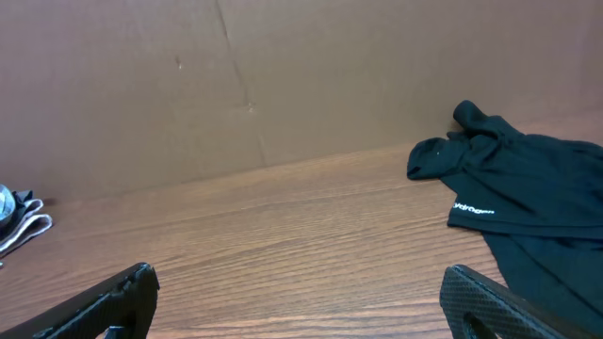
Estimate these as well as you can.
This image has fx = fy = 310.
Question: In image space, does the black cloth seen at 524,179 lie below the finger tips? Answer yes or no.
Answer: No

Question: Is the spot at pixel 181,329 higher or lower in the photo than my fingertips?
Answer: Lower

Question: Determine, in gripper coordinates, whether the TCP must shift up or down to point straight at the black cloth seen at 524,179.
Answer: Down

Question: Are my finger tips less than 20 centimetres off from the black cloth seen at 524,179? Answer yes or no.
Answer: No

